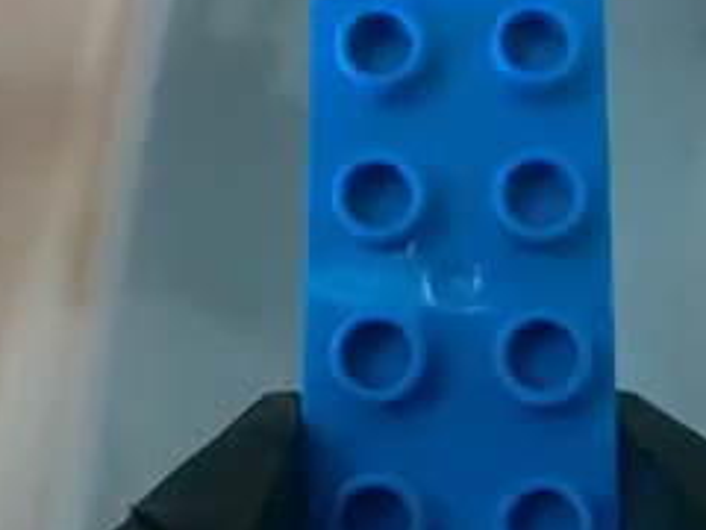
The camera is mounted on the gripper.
<question>Pixel [292, 48] vs pixel [451, 72]: is the first one nearer the camera?</question>
<answer>nope</answer>
<question>how far away is pixel [257, 378] from the camera in this shot
(in m)</question>
<answer>Roughly 0.224 m.</answer>
<question>distance from camera to the blue brick at [463, 287]? (in m)</question>
<answer>I'd say 0.095 m.</answer>
<question>How far away does pixel [48, 387] sit from the point where this was shot? (in m)</question>
<answer>Looks like 0.214 m.</answer>
<question>I'm checking: pixel [651, 69] further than 0.099 m from the camera?</question>
<answer>yep</answer>
<question>Pixel [13, 131] is how far from the blue brick at [463, 287]? (in m)</question>
<answer>About 0.139 m, straight-line.</answer>
<question>Estimate depth: pixel [13, 131]. (in m)</question>
<answer>Around 0.202 m.</answer>
